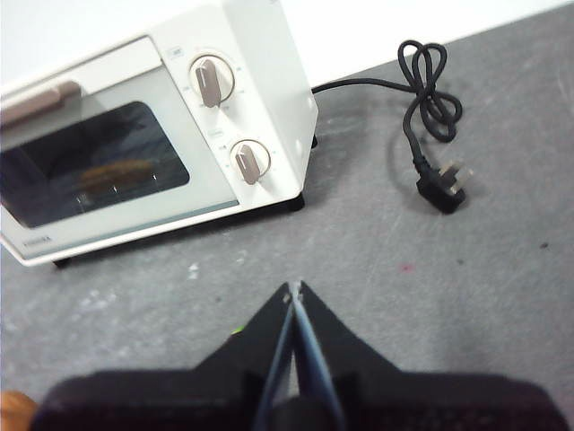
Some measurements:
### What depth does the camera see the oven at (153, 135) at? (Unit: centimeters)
36 centimeters

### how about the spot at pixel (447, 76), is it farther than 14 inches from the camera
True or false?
true

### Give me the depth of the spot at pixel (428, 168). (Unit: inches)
13 inches

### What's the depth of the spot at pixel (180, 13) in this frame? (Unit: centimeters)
29 centimeters

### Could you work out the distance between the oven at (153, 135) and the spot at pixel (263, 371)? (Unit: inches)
13 inches

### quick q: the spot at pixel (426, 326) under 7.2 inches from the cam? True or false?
false

